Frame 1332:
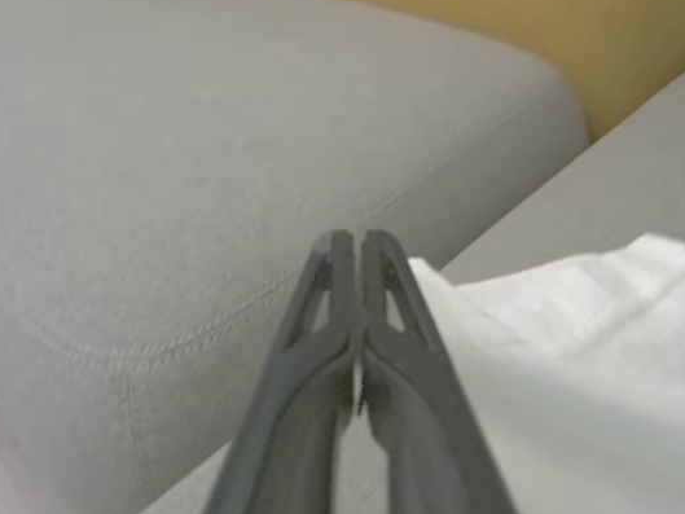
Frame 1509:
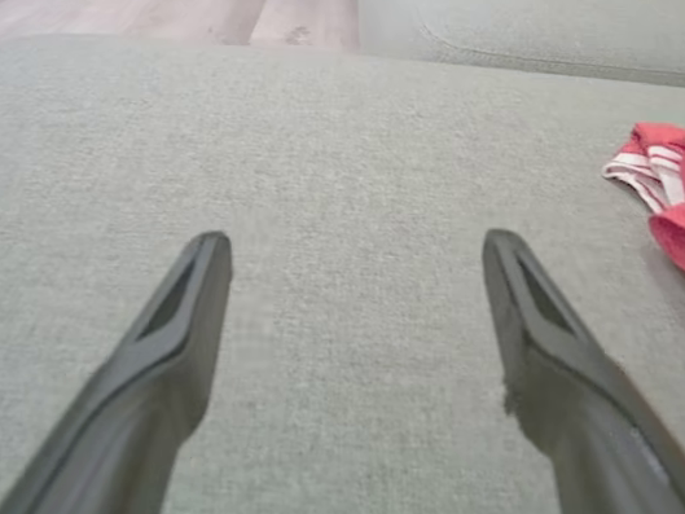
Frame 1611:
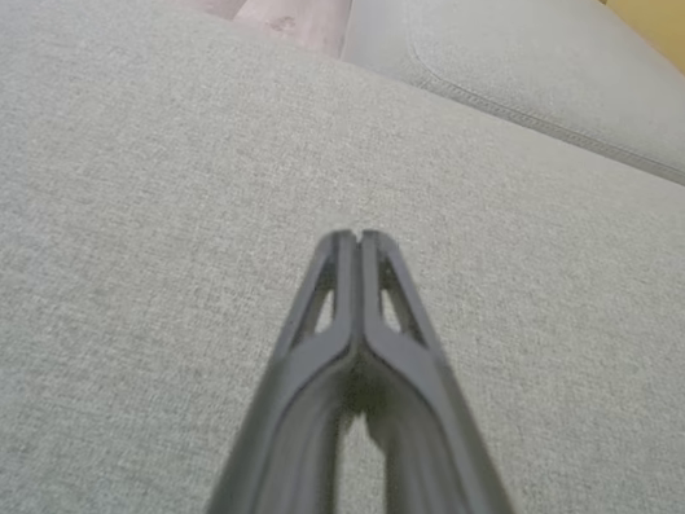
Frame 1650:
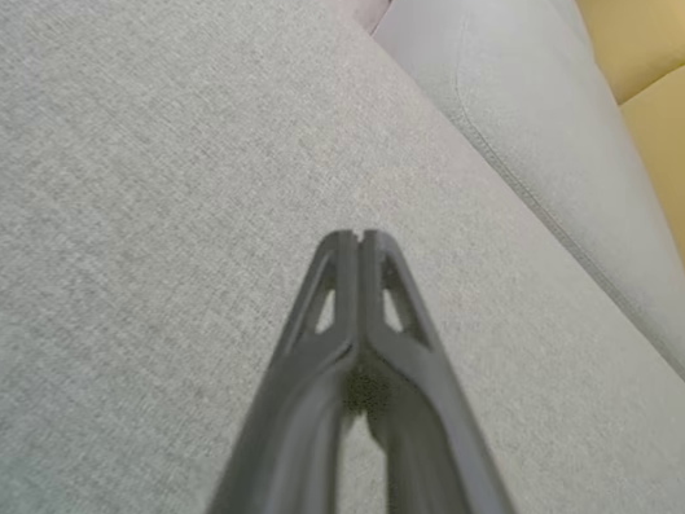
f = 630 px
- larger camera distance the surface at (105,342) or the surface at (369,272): surface at (105,342)
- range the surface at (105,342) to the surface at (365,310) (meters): 0.105
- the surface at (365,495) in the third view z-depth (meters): 0.189
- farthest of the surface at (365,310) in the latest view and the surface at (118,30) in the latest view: surface at (118,30) in the latest view
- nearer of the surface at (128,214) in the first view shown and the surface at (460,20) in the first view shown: surface at (128,214) in the first view shown
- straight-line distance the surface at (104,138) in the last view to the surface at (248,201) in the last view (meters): 0.054
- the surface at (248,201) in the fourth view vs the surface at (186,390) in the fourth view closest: surface at (186,390) in the fourth view
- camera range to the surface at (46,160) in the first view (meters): 0.512
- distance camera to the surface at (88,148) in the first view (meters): 0.512
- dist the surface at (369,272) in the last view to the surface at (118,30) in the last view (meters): 0.180
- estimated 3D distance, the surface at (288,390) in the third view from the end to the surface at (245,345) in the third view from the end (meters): 0.023
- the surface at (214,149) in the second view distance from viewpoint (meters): 0.302
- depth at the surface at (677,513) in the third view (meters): 0.222
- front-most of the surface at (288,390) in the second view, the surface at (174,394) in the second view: surface at (174,394) in the second view
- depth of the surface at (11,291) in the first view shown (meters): 0.432
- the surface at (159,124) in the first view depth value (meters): 0.521
